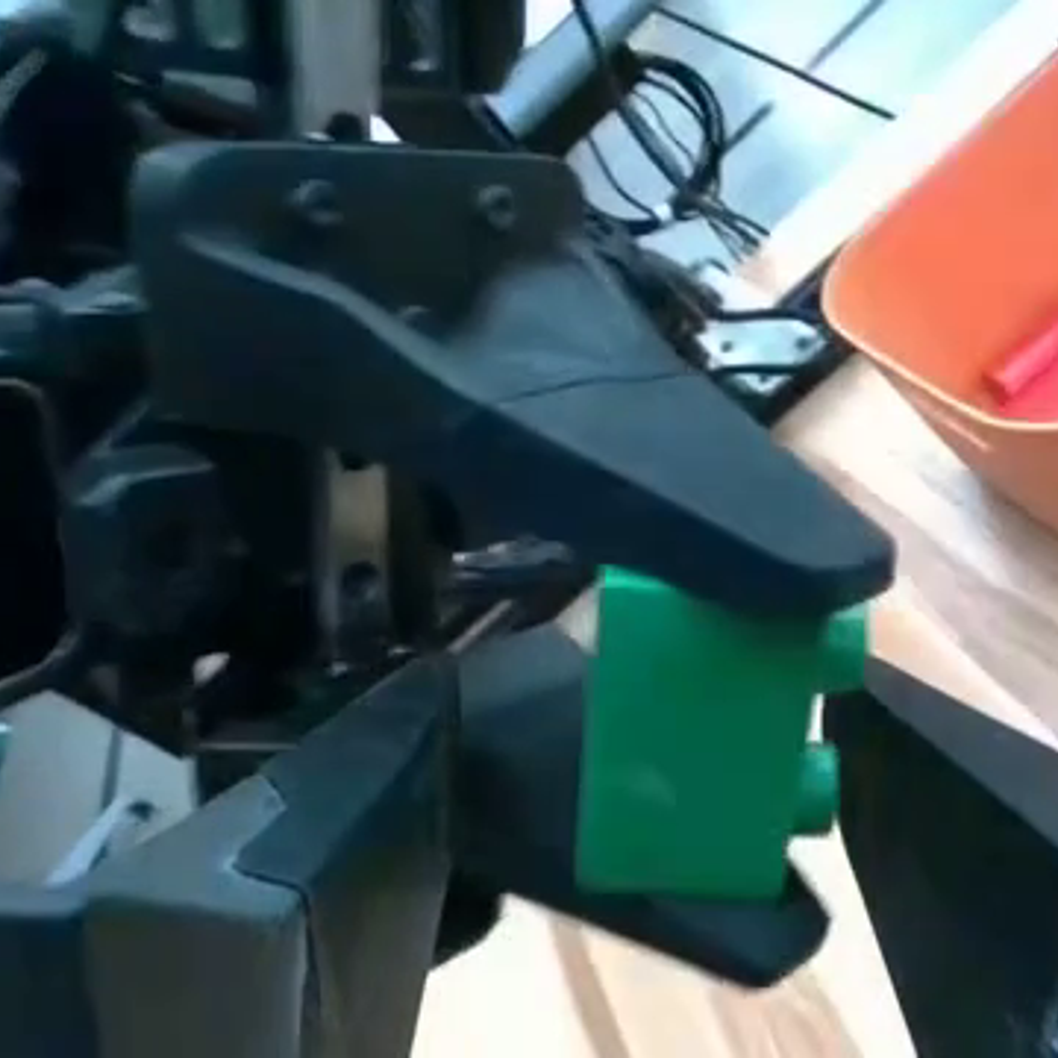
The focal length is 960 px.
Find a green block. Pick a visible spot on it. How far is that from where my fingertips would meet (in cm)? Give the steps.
Where the fingertips would meet: at (641, 699), depth ≈ 10.9 cm
Green block: at (697, 739), depth ≈ 8.0 cm
Ahead = object depth − fingertip depth = 8.0 − 10.9 = -2.9 cm
Right of the fingertips ≈ 0.2 cm
Down from the fingertips ≈ -0.2 cm
Straight-line distance = √(ahead² + right² + down²) = √((-2.9)² + 0.2² + (-0.2)²) = 2.9 cm
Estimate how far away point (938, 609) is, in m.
0.44
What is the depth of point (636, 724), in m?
0.08
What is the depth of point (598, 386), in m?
0.09
